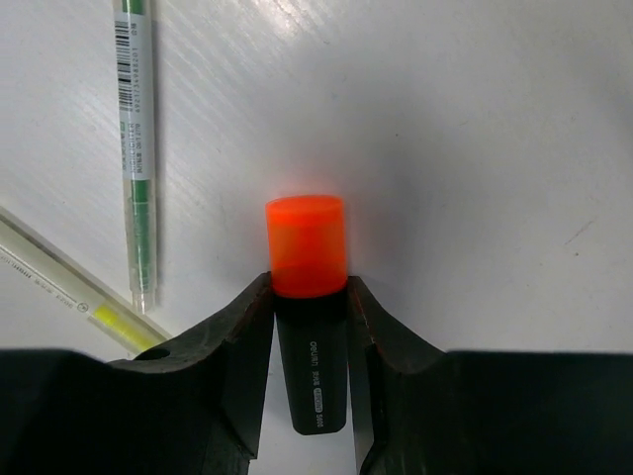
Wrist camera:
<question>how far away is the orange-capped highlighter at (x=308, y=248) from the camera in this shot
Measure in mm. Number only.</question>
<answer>128</answer>
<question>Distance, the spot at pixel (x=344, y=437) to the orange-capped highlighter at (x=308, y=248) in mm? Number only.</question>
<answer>110</answer>
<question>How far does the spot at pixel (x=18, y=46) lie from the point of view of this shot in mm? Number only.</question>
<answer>119</answer>
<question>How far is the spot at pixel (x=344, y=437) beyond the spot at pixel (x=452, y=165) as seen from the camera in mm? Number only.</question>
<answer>48</answer>
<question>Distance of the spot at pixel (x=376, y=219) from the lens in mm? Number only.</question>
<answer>143</answer>
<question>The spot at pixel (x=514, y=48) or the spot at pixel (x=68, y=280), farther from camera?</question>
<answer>spot at pixel (x=68, y=280)</answer>
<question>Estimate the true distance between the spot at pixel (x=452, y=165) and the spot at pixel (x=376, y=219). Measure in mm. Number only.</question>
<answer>33</answer>
